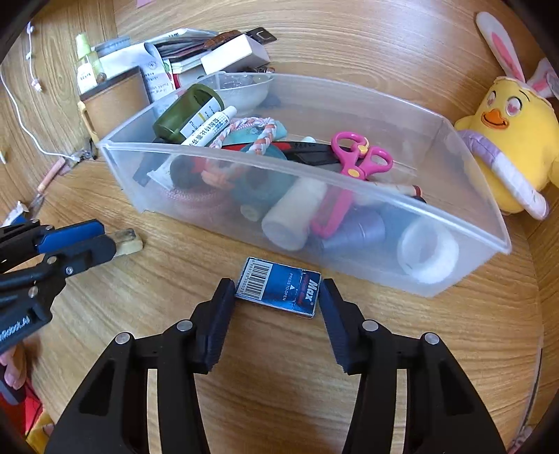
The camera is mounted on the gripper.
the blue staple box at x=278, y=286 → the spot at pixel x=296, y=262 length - 2.4 cm
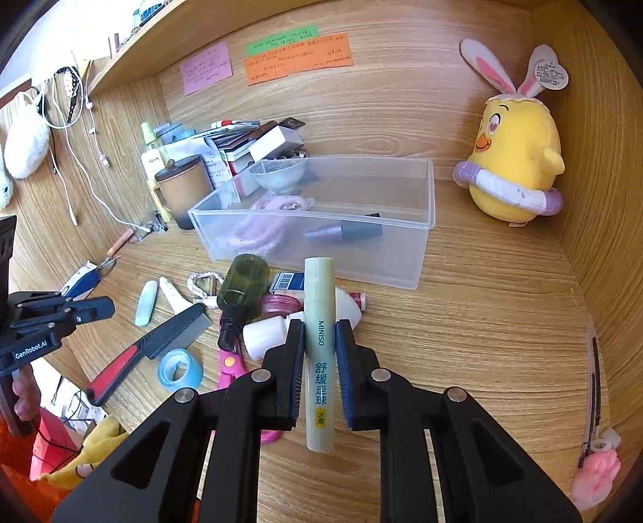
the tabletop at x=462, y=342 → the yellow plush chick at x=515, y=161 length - 20.6 cm
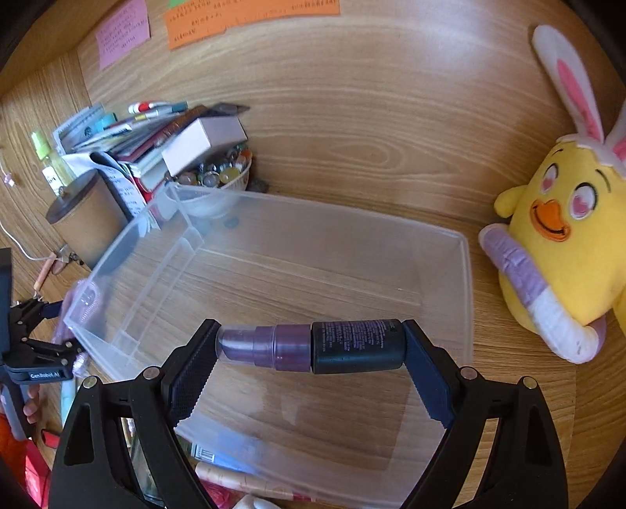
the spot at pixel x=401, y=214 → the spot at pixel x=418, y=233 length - 13.0 cm
